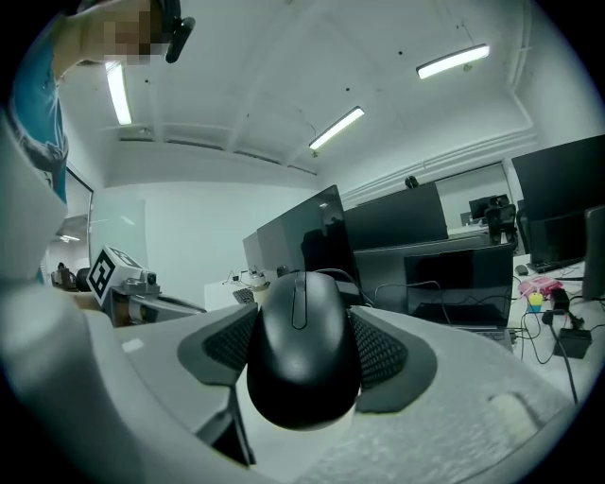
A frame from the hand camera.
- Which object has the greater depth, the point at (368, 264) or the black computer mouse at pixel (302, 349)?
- the point at (368, 264)
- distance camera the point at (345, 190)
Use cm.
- 332.6 cm
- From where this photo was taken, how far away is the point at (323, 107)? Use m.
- 2.027 m
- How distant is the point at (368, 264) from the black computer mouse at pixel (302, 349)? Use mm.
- 510 mm
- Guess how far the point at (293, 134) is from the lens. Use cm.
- 267.8 cm
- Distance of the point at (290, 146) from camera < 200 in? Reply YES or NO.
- YES
